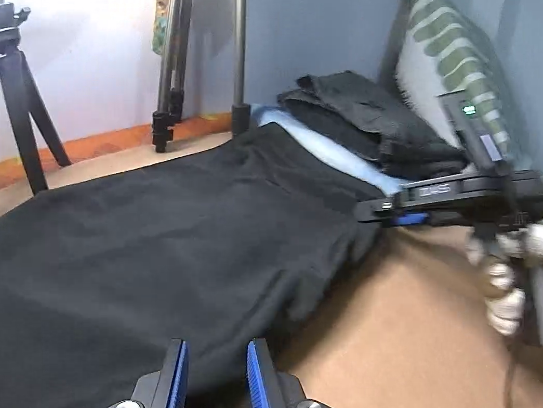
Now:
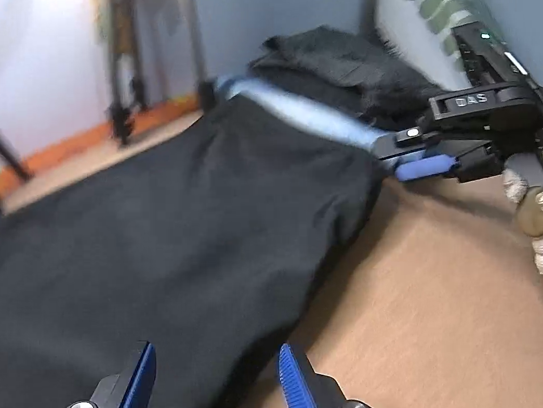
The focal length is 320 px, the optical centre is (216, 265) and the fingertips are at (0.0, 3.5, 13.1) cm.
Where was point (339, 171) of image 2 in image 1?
[351, 205]
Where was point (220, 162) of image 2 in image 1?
[249, 180]
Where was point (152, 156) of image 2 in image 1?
[190, 166]
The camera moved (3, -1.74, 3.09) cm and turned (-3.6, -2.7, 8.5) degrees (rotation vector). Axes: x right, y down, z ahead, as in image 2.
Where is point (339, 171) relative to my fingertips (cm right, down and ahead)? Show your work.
In image 1: (351, 205)
Lens distortion: large, but it has little effect on this depth
Corrected for the turn = (351, 205) rotated by (3.6, 2.7, -8.5) degrees = (359, 161)
Shift in x = 359 − 339 = 20 px
Pixels from centre = 359 − 216 = 143 px
Depth = (focal length × move right − pixels from centre × move ahead) ÷ shift = (320 × 3 − 143 × 3.09) ÷ 20 = (960 − 441.87) ÷ 20 = 518.13 ÷ 20 = 25.9 cm
Right of the camera ≈ 10.8 cm
Down from the camera ≈ -8.2 cm
From the fingertips = (right, down, depth) − fingertips = (10.8, -8.2, 25.9) − (0.0, 3.5, 13.1) = (10.8, -11.7, 12.8) cm
Between the fingers? no
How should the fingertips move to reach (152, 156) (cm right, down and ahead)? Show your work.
In image 1: (190, 166)
Lens distortion: small
Corrected for the turn = (190, 166) rotated by (3.6, 2.7, -8.5) degrees = (189, 148)
Shift in x = 189 − 152 = 37 px
Pixels from centre = 189 − 216 = -27 px
Depth = (focal length × move right − pixels from centre × move ahead) ÷ shift = (320 × 3 − (-27) × 3.09) ÷ 37 = (960 − (-83.43)) ÷ 37 = 1043.43 ÷ 37 = 28.2 cm
Right of the camera ≈ -6.0 cm
Down from the camera ≈ -10.1 cm
From the fingertips = (right, down, depth) − fingertips = (-6.0, -10.1, 28.2) − (0.0, 3.5, 13.1) = (-6.0, -13.6, 15.1) cm
Between the fingers? no
